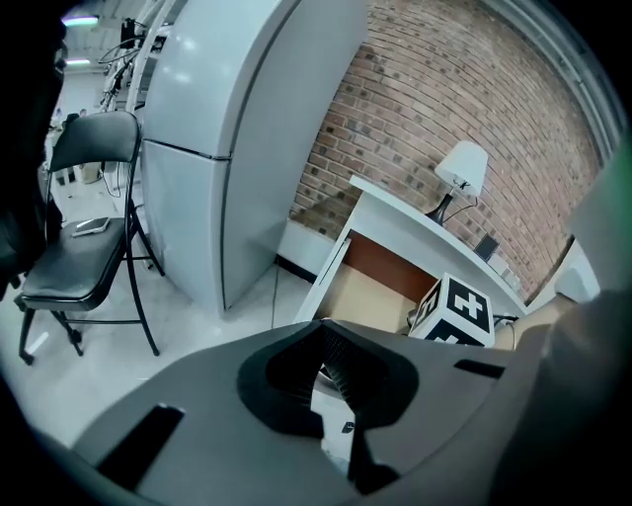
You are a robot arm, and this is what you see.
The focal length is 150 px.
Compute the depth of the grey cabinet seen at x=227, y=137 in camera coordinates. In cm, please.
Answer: 23
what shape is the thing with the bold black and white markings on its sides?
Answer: a cube
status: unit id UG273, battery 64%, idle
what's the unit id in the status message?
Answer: UG273
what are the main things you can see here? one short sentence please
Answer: there's a black folding chair, a tall grey fridge-like unit, a lamp on a white piece of furniture with an open drawer, a black and white patterned cube, and a gripper in front of a brick wall.
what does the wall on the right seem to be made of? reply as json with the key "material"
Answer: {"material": "brick"}
